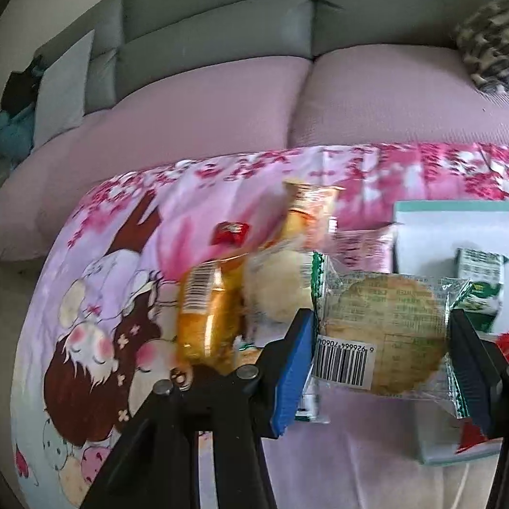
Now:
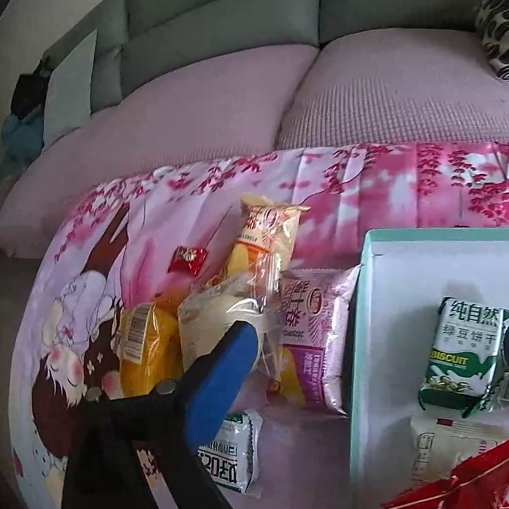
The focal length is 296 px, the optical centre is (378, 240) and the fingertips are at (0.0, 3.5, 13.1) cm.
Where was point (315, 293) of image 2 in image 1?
[367, 242]
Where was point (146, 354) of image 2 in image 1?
[210, 305]
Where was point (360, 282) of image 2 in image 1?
[397, 236]
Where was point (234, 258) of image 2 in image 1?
[290, 223]
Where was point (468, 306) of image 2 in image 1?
[477, 252]
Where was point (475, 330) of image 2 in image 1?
[484, 267]
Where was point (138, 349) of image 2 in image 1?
[202, 300]
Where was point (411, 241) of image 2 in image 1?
[429, 211]
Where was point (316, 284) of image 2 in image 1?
[366, 236]
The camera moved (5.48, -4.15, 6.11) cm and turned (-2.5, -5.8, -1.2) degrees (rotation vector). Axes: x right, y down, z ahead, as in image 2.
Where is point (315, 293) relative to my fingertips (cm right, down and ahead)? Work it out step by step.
Match in image 1: (367, 242)
Lens distortion: small
Without the rotation = (367, 242) rotated by (2.5, 5.8, 1.2) degrees = (397, 229)
Shift in x = 397 - 315 = 82 px
Pixels from centre = 397 - 378 = 19 px
Depth = (focal length * move right - pixels from centre * move ahead) / shift = (296 * 5.48 - 19 * 6.11) / 82 = (1622.08 - 116.09) / 82 = 1505.99 / 82 = 18.4 cm
Right of the camera: about -4.0 cm
Down from the camera: about 3.4 cm
Offset = (right, down, depth) - fingertips = (-4.0, 3.4, 18.4) - (0.0, 3.5, 13.1) = (-4.0, -0.1, 5.3) cm
Between the fingers? no
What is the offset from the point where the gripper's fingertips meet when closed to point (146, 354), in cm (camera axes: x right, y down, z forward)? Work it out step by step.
Match in image 1: (210, 305)
Lens distortion: too large to triangulate
Estimated depth: about 14.7 cm
Right of the camera: about -16.2 cm
Down from the camera: about 7.9 cm
Offset = (right, down, depth) - fingertips = (-16.2, 7.9, 14.7) - (0.0, 3.5, 13.1) = (-16.2, 4.4, 1.6) cm
Between the fingers? no
